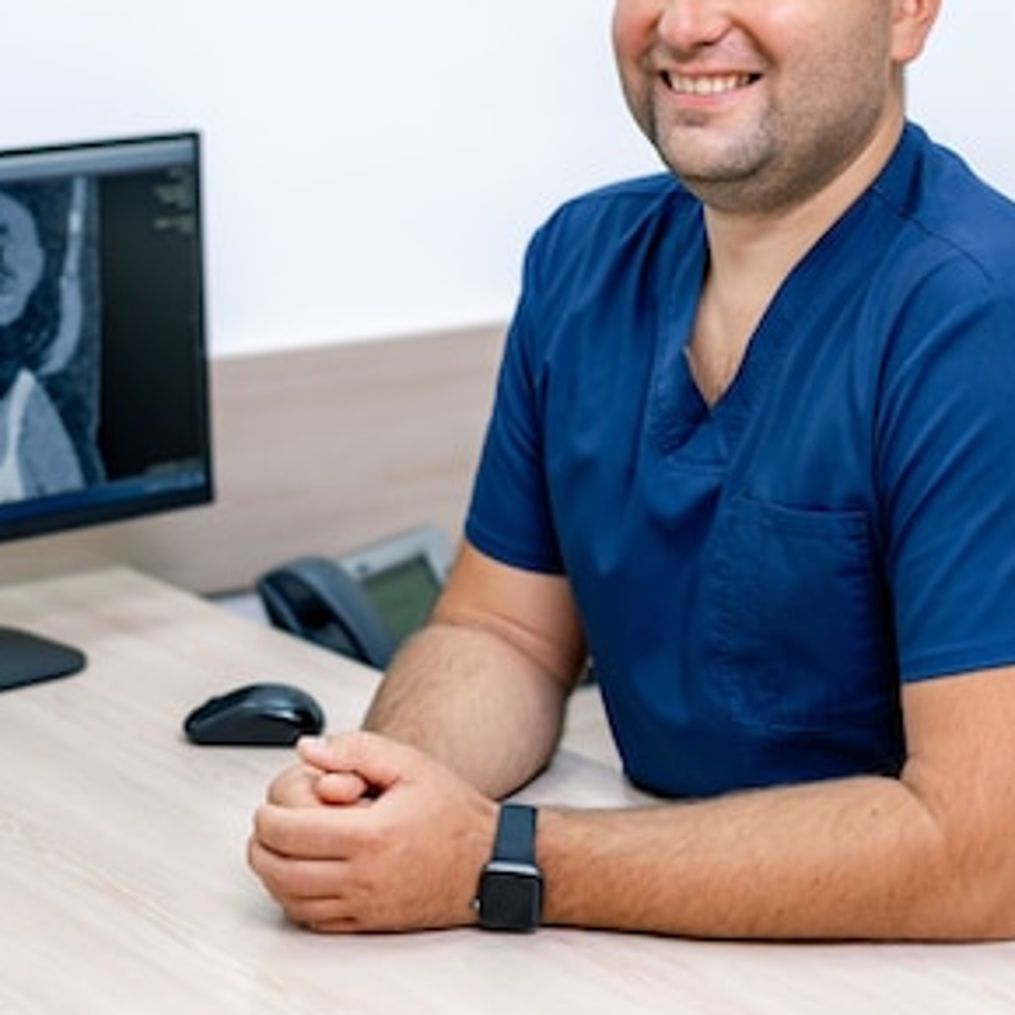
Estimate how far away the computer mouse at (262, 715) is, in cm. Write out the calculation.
Endpoints: (183, 719), (326, 718)
Actual size ≈ 10.2 cm
Size in the image = sqrt((326 - 183)^2 + (719 - 718)^2) = 143 px
Focal length ≈ 2760 px
Depth = focal length * actual size / size in the image = 2760 * 10.2 / 143 = 196.9 cm
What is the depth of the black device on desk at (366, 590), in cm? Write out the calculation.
Endpoints: (260, 602), (453, 555)
Actual size ≈ 17.2 cm
Size in the image = sqrt((453 - 260)^2 + (602 - 555)^2) = 199 px
Depth = focal length * actual size / size in the image = 2760 * 17.2 / 199 = 238.6 cm
